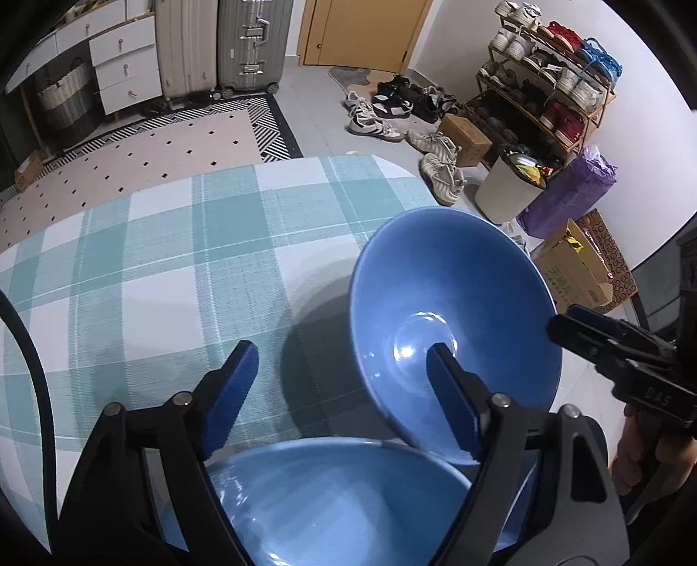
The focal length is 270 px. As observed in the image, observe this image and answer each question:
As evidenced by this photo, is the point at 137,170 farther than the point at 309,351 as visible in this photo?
Yes

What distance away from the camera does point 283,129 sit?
1264mm

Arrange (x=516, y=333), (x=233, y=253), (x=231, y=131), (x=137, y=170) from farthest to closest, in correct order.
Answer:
(x=231, y=131) → (x=137, y=170) → (x=233, y=253) → (x=516, y=333)

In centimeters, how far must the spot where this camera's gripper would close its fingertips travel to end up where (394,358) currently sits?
10.6

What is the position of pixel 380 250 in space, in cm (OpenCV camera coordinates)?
(2.9, -1.6, 19.2)

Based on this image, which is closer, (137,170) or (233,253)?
(233,253)

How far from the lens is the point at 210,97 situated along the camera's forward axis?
130.8 cm

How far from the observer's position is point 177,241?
263mm

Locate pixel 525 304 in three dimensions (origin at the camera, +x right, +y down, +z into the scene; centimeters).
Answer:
(17.8, 3.0, 21.2)

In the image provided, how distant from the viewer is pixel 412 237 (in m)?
0.213

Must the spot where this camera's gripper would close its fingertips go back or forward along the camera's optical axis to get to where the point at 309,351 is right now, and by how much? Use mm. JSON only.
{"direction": "forward", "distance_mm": 110}

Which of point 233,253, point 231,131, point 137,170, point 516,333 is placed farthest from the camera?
point 231,131

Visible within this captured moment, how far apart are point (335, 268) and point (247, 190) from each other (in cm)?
15.5

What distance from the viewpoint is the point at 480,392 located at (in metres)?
0.072

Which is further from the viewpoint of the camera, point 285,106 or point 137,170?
point 285,106

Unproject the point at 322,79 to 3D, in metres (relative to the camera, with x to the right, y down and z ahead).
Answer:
(-0.146, -1.571, 1.754)

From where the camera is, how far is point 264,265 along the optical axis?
27.3 cm

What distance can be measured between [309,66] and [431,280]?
8.264 feet

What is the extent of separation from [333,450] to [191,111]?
5.956 feet

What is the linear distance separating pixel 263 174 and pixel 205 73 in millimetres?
1555

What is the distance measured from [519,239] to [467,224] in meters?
1.058

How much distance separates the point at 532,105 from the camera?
106.2 cm

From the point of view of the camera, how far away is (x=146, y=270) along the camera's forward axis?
23.8cm

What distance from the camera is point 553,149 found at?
1.124 metres

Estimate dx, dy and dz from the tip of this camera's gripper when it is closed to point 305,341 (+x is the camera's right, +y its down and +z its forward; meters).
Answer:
(-0.033, 0.029, 0.114)

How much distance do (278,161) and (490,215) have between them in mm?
1315

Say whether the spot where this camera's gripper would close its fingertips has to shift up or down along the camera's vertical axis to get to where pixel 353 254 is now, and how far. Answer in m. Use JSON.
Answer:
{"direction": "up", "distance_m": 0.056}
